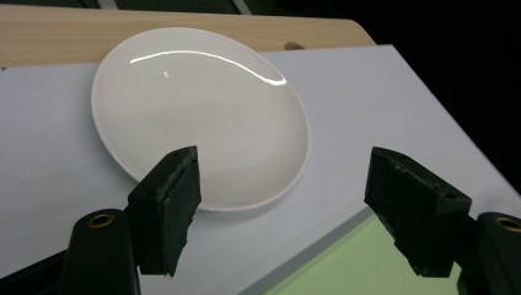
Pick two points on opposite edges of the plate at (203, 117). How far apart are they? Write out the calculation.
Real size ≈ 20.4 cm
Edges: (97, 70), (305, 164)
Apparent size = sqrt((305 - 97)^2 + (164 - 70)^2) = 228 px
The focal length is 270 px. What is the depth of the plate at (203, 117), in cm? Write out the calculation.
Distance from the camera = focal length * real size / apparent size = 270 * 20.4 / 228 = 24.2 cm
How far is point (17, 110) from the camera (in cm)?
19.3
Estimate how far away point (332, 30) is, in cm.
51.5
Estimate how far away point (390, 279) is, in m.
0.258
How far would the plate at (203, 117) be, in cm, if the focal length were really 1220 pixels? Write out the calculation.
Distance from the camera = focal length * real size / apparent size = 1220 * 20.4 / 228 = 109.2 cm
